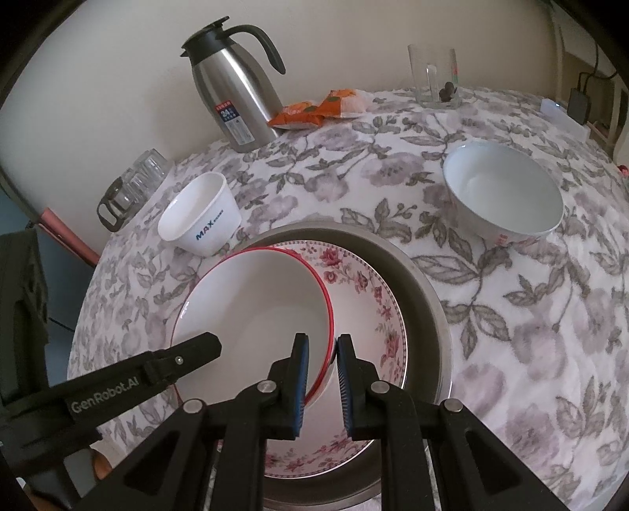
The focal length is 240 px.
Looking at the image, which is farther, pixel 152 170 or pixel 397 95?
pixel 152 170

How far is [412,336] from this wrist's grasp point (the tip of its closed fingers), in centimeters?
5.9

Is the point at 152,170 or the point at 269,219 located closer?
the point at 269,219

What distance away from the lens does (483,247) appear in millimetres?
178

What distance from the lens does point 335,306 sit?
0.19 metres

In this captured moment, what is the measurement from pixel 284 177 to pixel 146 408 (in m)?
0.36

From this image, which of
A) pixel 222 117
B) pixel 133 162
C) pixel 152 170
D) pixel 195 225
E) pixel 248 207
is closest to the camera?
pixel 195 225

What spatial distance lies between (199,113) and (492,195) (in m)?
0.66

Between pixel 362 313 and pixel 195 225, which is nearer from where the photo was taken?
pixel 362 313

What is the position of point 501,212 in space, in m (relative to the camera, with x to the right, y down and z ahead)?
(0.173, -0.061, 0.176)

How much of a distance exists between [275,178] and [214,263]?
0.15 m

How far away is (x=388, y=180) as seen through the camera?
25.1cm

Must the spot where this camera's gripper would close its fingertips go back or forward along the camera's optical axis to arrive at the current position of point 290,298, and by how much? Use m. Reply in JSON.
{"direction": "forward", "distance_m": 0.039}

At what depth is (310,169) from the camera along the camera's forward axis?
30.5cm

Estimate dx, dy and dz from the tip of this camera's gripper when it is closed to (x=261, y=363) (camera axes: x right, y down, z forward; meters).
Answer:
(-0.042, 0.025, 0.030)

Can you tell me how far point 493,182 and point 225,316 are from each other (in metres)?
0.27

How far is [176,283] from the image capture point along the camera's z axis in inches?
11.48

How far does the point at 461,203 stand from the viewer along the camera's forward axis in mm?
147

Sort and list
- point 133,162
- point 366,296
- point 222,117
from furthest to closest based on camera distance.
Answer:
point 133,162
point 222,117
point 366,296

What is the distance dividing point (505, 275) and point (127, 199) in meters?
0.79

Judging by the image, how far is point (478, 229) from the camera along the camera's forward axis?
0.15 meters

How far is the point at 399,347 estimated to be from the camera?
0.14 meters

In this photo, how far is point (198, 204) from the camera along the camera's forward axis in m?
0.31

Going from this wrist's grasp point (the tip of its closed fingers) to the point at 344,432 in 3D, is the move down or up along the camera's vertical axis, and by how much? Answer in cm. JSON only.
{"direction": "down", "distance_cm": 6.5}

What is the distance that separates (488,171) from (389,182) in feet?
0.37

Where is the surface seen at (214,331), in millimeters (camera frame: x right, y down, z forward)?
(-79, 41, 167)

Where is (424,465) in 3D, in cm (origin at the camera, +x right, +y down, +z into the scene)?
(2.6, 4.7, 4.2)
